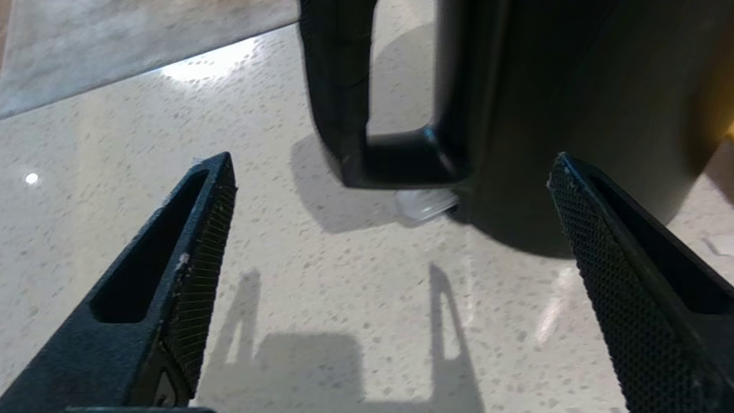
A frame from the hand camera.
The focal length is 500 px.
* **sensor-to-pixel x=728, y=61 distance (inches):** 6.1
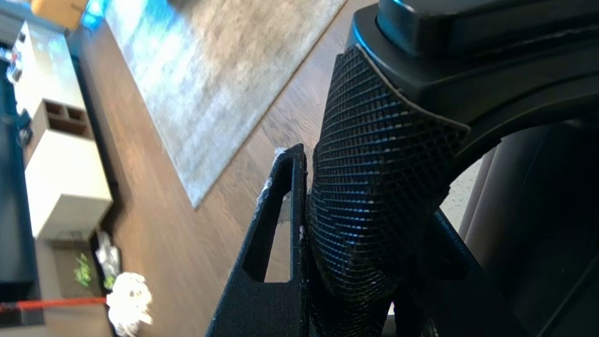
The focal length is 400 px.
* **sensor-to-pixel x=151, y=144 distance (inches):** 99.9
